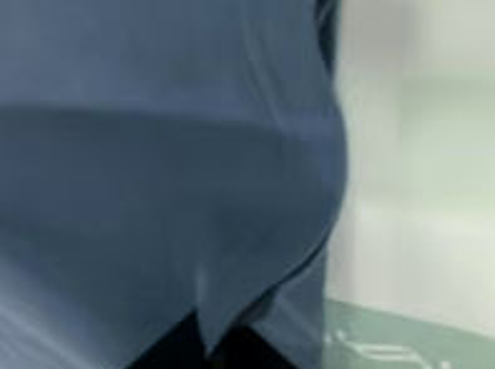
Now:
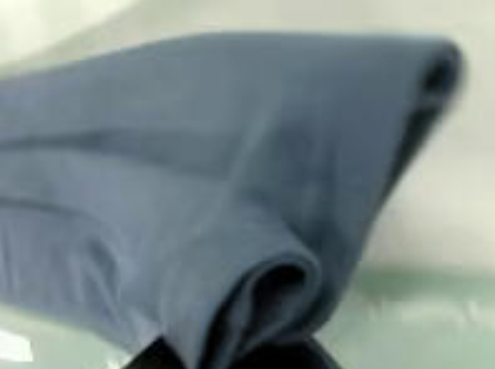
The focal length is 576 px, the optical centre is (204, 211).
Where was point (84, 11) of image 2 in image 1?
out of view
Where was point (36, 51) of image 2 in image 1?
out of view
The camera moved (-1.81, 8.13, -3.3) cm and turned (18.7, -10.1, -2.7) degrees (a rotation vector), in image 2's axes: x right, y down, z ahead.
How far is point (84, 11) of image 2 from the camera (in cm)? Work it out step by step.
In image 1: out of view, so can't triangulate
Depth ≈ 30.6 cm
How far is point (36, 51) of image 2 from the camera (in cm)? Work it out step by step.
In image 1: out of view, so can't triangulate
Depth ≈ 34.3 cm
